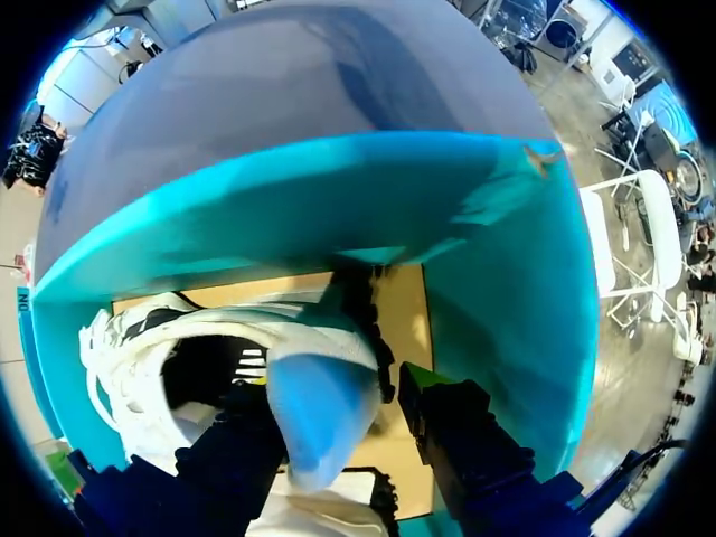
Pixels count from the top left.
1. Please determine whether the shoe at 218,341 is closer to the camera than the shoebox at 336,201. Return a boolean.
False
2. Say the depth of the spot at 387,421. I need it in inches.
About 6.4 inches.
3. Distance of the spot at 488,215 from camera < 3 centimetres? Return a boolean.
False
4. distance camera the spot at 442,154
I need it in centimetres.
Looks like 3.9 centimetres.
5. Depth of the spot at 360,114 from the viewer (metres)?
Around 0.187 metres.
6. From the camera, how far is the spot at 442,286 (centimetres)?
About 13.4 centimetres from the camera.
